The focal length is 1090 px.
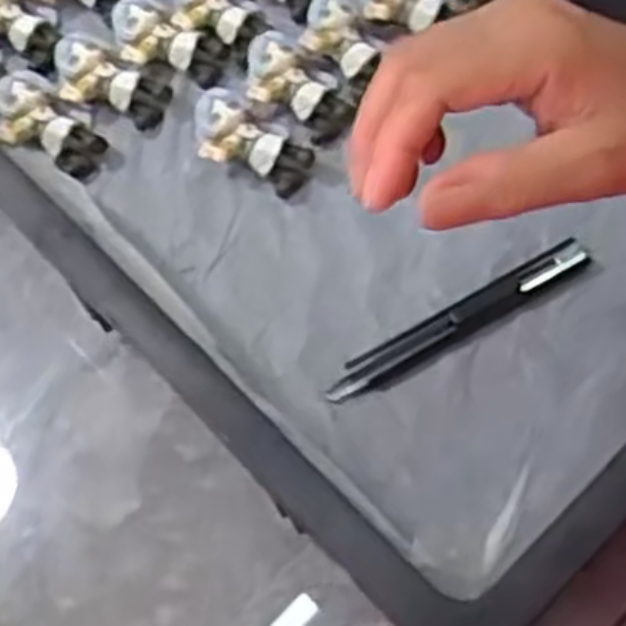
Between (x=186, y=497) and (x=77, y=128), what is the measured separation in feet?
0.62

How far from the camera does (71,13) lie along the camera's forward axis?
1.882 feet

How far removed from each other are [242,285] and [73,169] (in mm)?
105

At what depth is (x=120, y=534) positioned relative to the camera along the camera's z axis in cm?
46.8

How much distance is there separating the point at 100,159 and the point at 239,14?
10.0 centimetres

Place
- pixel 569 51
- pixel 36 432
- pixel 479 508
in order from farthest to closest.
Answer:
pixel 36 432 > pixel 479 508 > pixel 569 51

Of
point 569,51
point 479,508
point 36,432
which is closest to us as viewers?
point 569,51

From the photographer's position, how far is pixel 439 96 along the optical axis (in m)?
0.33

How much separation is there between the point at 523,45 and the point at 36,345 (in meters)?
0.28

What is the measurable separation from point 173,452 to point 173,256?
9.2cm

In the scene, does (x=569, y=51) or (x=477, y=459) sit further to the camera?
(x=477, y=459)

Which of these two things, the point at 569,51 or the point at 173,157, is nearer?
the point at 569,51

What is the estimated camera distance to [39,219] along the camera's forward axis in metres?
0.43

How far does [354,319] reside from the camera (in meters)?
0.49

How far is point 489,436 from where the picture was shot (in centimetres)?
45.9

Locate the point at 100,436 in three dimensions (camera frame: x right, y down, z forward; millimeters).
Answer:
(-92, 53, 486)

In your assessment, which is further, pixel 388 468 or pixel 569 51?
pixel 388 468

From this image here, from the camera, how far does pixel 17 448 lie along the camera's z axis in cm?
49.1

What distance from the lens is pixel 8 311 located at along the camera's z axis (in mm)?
522

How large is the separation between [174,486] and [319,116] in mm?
186

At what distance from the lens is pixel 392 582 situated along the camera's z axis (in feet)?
1.21

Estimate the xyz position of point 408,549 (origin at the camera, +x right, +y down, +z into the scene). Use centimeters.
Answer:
(3.3, 8.2, 38.5)

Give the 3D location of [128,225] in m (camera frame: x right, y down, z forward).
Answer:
(-0.087, -0.042, 0.522)
